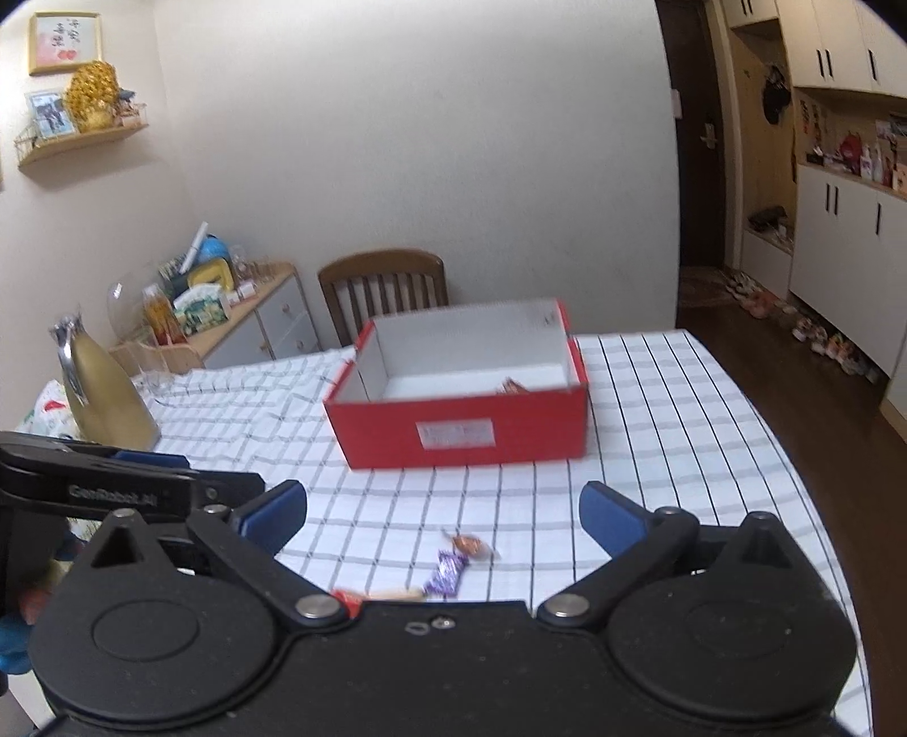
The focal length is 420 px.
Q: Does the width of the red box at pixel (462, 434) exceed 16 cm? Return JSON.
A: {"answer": true}
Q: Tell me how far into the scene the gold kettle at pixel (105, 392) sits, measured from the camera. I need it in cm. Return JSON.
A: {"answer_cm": 52.8}
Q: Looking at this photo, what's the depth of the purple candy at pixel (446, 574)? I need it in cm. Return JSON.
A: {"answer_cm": 35.4}
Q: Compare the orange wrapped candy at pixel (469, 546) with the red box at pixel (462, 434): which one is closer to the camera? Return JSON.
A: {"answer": "orange wrapped candy"}
